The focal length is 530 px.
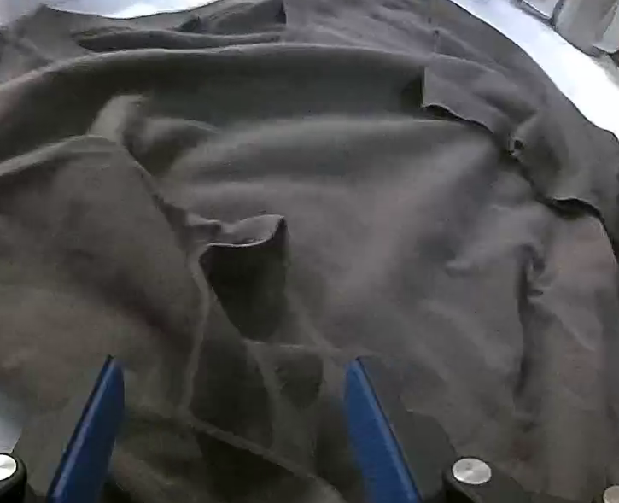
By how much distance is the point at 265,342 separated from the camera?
0.198 metres

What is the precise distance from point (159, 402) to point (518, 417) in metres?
0.152

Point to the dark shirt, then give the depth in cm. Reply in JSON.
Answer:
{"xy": [325, 201], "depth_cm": 25.0}

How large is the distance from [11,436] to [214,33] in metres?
0.254

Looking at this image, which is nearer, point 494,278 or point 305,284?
point 305,284

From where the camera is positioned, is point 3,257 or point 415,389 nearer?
point 3,257

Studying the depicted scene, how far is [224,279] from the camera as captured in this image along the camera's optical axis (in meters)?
0.205

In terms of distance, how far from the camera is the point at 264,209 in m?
0.237

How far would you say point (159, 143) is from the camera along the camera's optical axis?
23.7 cm

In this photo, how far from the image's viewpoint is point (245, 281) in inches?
8.26

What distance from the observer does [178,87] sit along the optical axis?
252mm

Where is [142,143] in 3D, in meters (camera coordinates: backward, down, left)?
(-0.234, -0.051, 0.078)

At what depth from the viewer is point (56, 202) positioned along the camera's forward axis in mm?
197

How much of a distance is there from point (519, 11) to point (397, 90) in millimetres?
279

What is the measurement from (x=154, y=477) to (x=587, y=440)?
0.567 feet

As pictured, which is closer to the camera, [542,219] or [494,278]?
[494,278]

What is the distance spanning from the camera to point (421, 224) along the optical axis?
0.255m

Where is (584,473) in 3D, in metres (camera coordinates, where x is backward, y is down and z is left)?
(-0.183, 0.091, -0.117)
